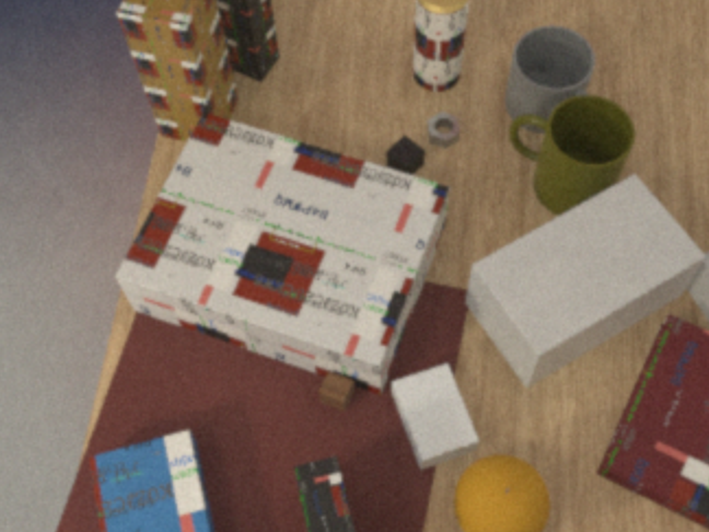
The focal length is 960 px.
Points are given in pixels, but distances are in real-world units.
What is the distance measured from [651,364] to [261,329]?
0.359 metres

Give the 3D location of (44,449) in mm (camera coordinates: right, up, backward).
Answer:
(-497, -295, -1539)

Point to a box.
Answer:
[580,279]

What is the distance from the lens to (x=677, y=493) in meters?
0.824

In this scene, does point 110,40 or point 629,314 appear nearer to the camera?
point 629,314

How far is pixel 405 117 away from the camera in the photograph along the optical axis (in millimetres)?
1042

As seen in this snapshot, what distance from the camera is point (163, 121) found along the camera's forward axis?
1010 mm

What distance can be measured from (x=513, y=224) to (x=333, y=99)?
0.245 metres

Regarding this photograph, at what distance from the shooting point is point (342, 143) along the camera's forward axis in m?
1.028

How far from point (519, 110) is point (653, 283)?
26.0 cm

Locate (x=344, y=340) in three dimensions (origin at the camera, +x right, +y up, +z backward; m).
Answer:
(-0.009, -0.065, -0.840)

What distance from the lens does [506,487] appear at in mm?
781

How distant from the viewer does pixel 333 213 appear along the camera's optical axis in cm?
89.9

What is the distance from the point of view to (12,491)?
1.510 m

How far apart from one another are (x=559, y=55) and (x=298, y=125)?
291mm

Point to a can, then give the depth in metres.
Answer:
(440, 31), 0.962 metres

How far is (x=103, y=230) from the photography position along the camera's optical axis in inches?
67.65
